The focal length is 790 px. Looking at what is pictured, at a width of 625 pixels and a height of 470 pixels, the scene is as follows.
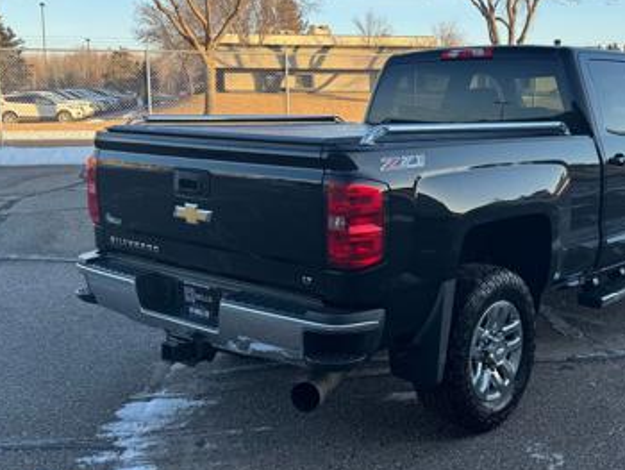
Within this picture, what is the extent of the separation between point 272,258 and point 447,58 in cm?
234

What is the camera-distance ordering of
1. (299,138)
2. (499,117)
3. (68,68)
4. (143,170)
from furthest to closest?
(68,68) → (499,117) → (143,170) → (299,138)

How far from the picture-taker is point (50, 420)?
4.25 metres

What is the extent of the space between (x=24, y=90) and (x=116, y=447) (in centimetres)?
1785

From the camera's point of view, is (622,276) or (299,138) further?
(622,276)

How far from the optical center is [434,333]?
354cm

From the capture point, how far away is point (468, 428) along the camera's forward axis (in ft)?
12.6

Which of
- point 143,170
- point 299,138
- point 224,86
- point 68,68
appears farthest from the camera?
point 224,86

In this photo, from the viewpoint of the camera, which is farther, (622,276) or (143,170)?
(622,276)

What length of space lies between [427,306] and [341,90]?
81.7 feet

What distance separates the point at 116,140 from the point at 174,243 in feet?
2.34

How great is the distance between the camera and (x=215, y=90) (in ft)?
74.8

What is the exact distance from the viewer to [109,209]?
14.1ft

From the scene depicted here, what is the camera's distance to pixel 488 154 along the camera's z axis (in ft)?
12.4

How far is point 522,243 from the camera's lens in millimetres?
4228

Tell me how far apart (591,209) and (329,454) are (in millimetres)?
2059

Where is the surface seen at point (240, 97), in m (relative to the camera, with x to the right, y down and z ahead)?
(-2.04, -3.94, 22.72)

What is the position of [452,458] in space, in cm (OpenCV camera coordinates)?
(66, 105, 370)

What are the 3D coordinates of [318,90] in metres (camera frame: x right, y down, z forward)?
(0.21, -4.50, 24.47)

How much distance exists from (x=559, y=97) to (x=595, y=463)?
84.2 inches

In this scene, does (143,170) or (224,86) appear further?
(224,86)

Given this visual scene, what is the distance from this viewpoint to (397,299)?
11.1 ft

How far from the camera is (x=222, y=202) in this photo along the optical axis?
3588 mm
